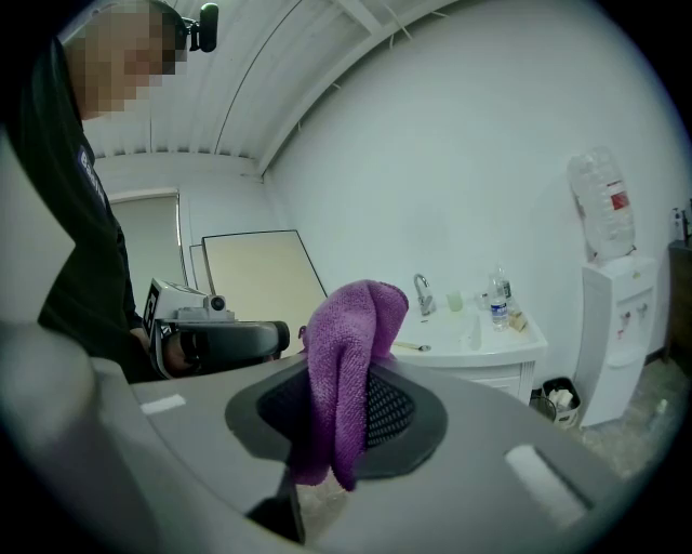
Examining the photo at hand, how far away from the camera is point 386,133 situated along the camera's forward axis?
89.8cm

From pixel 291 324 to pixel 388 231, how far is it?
3.288 ft

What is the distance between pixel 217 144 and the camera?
1.26m

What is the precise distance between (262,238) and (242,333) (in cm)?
146.3

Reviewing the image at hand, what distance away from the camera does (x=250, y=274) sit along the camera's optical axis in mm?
1178

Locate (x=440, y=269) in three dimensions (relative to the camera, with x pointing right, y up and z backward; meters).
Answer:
(0.543, 0.024, -0.859)

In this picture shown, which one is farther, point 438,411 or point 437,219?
point 437,219

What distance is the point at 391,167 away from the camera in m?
0.94

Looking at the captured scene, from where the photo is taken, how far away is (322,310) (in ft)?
0.32

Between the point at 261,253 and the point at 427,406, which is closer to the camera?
the point at 427,406

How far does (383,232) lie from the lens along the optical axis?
106.0 cm

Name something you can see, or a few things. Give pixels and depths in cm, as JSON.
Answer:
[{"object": "cloth", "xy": [346, 368], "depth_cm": 8.1}]

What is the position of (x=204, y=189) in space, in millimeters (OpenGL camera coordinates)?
(-1492, 894, -1305)

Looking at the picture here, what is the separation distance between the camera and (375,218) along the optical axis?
1079mm

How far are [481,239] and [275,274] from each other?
4.752 ft

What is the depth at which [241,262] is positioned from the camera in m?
1.17

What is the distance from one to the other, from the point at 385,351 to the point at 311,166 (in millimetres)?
1704

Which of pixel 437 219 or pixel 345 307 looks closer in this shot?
pixel 345 307
